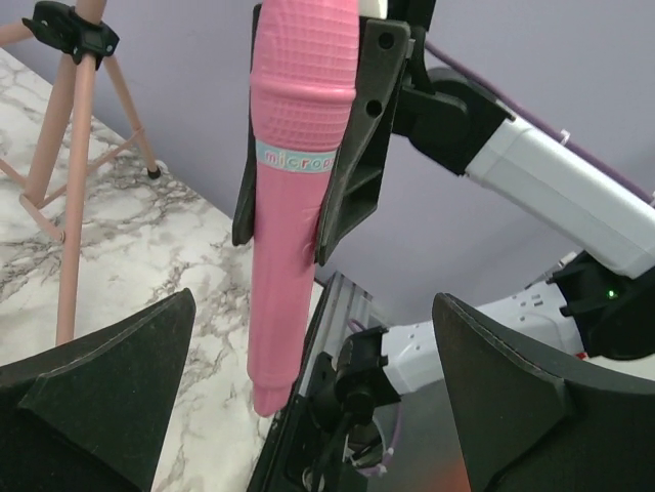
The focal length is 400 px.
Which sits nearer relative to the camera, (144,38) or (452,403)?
(452,403)

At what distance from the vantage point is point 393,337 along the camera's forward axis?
458 mm

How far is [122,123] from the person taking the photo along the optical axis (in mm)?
689

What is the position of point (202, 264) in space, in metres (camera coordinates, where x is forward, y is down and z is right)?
(0.591, 0.020, -0.190)

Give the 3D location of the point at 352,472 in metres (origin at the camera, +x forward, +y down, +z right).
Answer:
(0.508, 0.281, 0.028)

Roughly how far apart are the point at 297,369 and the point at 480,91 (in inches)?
8.90

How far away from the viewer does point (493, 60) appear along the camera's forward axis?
1.796 ft

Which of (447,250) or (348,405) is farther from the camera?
(447,250)

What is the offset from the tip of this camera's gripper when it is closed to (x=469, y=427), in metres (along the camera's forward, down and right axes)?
(-0.037, 0.031, 0.046)

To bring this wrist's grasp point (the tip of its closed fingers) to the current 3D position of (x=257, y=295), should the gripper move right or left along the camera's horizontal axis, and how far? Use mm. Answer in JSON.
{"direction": "left", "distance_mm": 31}

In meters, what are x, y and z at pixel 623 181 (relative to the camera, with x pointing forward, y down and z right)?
(0.329, -0.057, 0.243)

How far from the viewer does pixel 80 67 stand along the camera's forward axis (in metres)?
0.322

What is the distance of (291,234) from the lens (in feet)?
0.605

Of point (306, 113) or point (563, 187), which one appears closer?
point (306, 113)

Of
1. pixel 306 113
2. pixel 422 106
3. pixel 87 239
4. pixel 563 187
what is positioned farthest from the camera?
pixel 87 239

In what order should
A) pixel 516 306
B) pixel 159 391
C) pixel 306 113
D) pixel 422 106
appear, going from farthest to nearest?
pixel 516 306, pixel 422 106, pixel 306 113, pixel 159 391

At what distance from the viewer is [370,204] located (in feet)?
0.789

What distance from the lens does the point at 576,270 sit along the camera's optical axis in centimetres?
37.9

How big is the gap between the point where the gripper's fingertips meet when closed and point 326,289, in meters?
0.611

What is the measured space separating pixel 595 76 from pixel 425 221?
31.1cm

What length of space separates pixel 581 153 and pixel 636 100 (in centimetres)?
31.8

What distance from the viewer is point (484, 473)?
0.101 meters

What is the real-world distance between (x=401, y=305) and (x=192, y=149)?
0.487 m

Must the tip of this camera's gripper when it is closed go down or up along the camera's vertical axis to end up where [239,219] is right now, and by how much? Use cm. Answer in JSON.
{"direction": "up", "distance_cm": 3.3}

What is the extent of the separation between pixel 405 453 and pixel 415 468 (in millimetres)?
23

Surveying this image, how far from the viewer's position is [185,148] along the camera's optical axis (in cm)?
70.5

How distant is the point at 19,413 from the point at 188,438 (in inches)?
15.73
